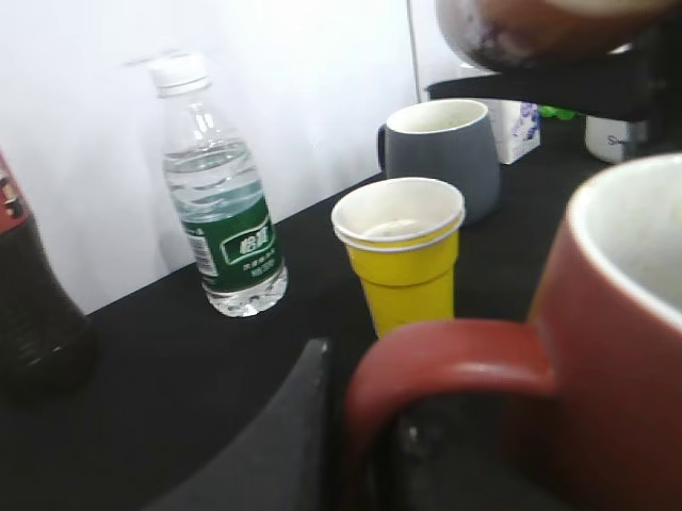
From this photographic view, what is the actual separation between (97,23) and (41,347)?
22.2 centimetres

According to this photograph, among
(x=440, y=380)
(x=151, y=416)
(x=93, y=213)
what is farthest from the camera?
(x=93, y=213)

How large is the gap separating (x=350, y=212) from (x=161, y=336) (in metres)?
0.166

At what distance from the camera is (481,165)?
41.2cm

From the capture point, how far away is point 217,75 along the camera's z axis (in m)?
0.431

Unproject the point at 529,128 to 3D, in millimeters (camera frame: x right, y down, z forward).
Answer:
(189, -110, 531)

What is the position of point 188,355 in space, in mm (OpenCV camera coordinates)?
(-100, 77, 344)

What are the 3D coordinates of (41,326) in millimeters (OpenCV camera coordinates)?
(-180, 53, 317)

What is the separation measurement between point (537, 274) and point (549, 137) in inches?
10.18

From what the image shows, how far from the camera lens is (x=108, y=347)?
36.9 cm

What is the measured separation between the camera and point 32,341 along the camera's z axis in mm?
315

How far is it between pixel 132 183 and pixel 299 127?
16.0 centimetres

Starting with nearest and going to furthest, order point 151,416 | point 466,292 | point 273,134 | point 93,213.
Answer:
point 151,416 → point 466,292 → point 93,213 → point 273,134

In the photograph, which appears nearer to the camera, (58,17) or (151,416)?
(151,416)

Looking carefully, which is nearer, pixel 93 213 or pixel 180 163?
pixel 180 163

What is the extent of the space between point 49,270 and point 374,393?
303 mm

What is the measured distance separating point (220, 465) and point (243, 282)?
0.974 ft

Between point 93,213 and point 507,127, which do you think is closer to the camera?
point 93,213

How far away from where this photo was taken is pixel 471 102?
0.431 meters

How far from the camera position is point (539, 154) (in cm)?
52.6

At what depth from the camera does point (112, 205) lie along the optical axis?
40.5cm

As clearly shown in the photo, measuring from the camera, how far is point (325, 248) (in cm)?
43.4

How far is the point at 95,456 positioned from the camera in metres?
0.283
